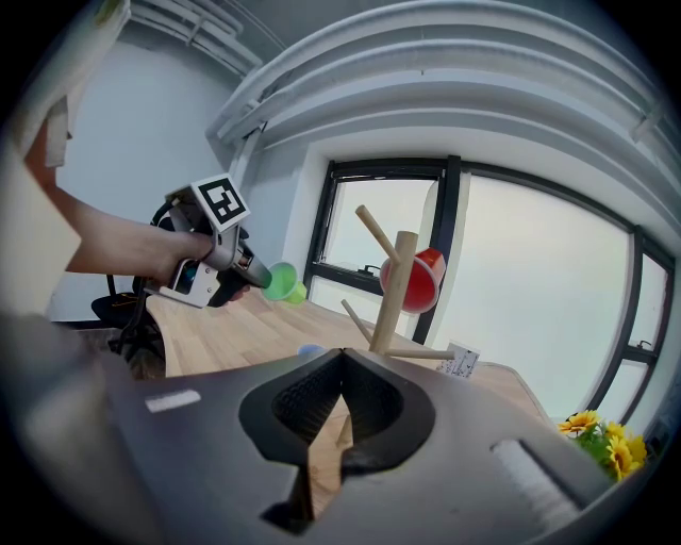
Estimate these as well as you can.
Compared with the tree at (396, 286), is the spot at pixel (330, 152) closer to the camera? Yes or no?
No.
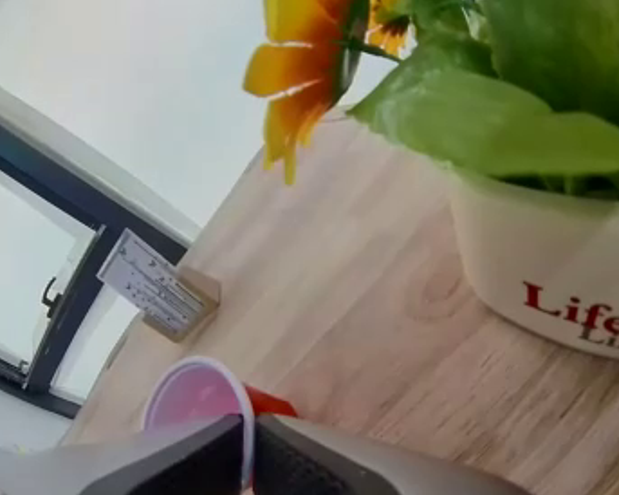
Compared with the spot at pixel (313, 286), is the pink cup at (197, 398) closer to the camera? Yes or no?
Yes.
